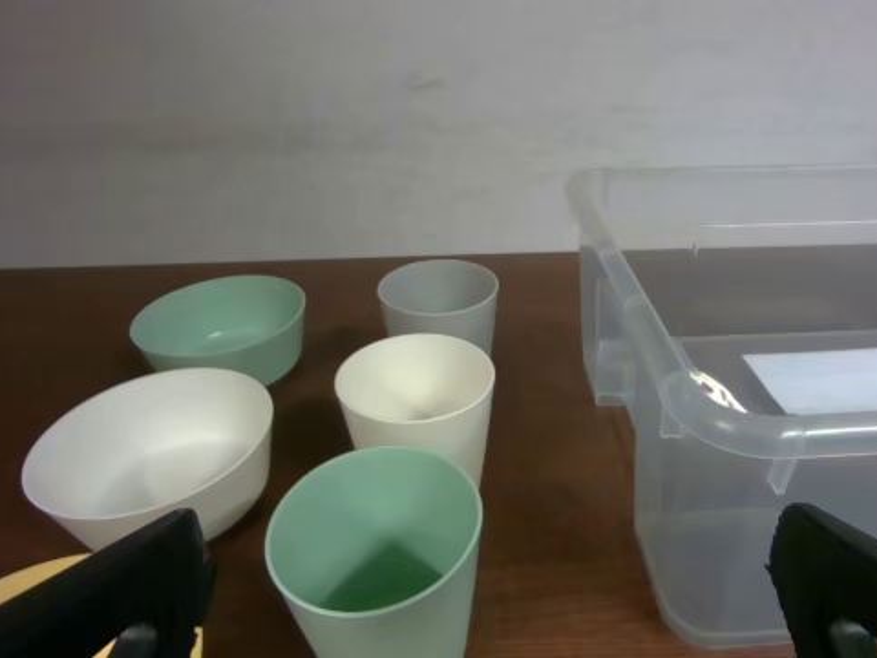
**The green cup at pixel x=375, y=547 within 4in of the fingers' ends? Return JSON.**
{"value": false}

